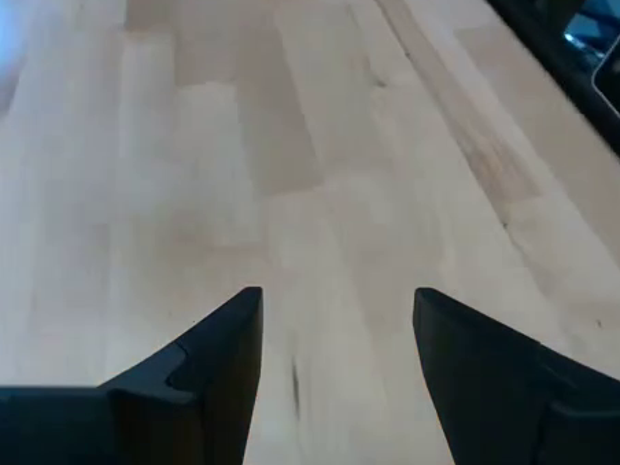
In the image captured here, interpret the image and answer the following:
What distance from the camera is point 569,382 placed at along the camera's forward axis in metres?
0.064

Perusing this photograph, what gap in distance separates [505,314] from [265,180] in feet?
0.528

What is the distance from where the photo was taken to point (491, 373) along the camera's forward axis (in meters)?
0.073

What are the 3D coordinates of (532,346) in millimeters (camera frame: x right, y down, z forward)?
(37, 19, 76)

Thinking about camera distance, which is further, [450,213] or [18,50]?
[18,50]

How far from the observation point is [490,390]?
0.240 feet

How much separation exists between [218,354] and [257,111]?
0.922ft

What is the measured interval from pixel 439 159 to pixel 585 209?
0.088 meters

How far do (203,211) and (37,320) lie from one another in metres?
0.113

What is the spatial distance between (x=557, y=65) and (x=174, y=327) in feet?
1.054

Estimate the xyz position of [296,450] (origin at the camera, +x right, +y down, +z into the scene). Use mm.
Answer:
(-6, 99, 200)

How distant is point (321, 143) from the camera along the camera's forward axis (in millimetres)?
306

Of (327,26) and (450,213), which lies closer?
(450,213)

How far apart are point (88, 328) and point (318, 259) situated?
133mm

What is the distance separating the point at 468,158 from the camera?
0.958 feet

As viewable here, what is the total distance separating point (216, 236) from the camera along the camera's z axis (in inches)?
10.53

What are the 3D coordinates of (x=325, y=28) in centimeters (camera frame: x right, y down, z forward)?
(1.3, -17.6, 38.2)

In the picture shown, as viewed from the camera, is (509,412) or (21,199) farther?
(21,199)

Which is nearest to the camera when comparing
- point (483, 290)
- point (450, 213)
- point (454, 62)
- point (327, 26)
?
point (483, 290)

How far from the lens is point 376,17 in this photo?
0.387 metres

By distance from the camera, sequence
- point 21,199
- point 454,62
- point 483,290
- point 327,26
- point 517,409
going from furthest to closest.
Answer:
1. point 327,26
2. point 454,62
3. point 21,199
4. point 483,290
5. point 517,409

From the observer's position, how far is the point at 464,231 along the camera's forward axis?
0.856 ft

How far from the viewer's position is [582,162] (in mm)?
286
